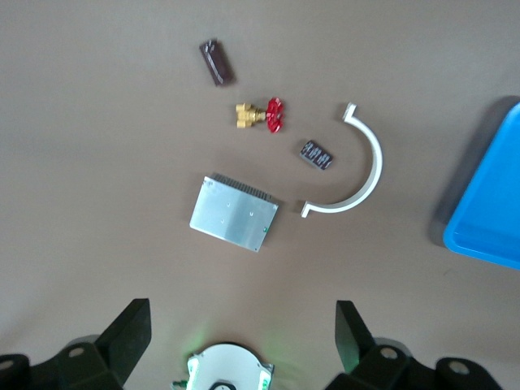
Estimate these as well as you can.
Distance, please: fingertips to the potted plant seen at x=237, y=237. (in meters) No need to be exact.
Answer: not visible
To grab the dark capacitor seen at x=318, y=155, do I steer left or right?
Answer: right
